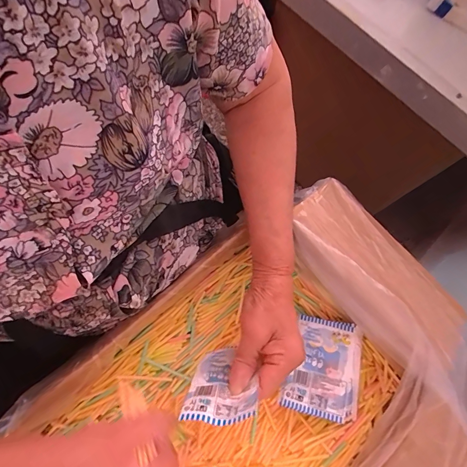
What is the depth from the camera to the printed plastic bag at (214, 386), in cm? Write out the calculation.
Edges: (183, 402), (258, 402)
True size across the line of sight ≈ 7.0 cm
Size in the image = 258 - 183 = 75 px
Focal length ≈ 320 px
Depth = focal length * true size / size in the image = 320 * 7.0 / 75 = 29.9 cm
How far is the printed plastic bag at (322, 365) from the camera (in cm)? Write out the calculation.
Edges: (332, 321), (316, 416)
True size across the line of sight ≈ 11.3 cm
Size in the image = sqrt((332 - 316)^2 + (416 - 321)^2) = 96 px
Depth = focal length * true size / size in the image = 320 * 11.3 / 96 = 37.7 cm
